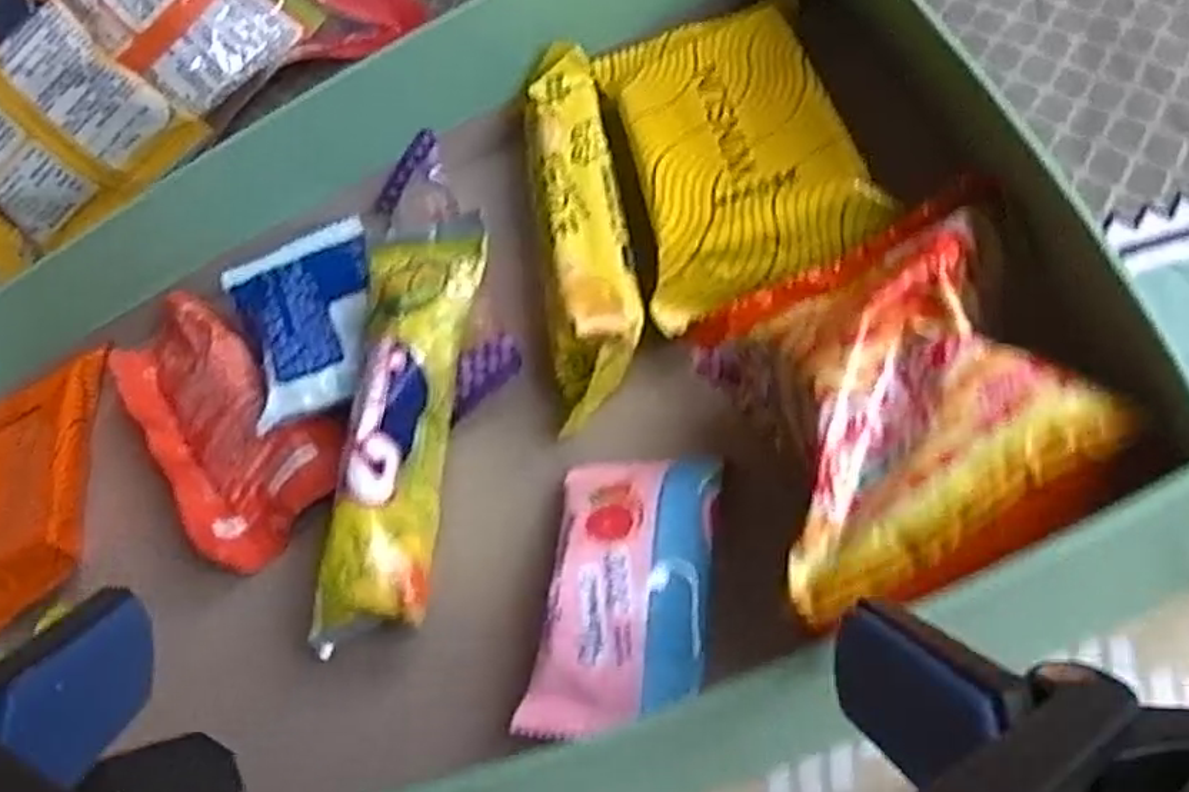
the yellow-green packet at pixel [580, 215] breadth (cm)	2.4
line length the pink packet at pixel [629, 602] to the yellow-green packet at pixel [580, 215] (cm)	11.6
the pink packet at pixel [629, 602] vs the yellow-green packet at pixel [580, 215] closest	pink packet
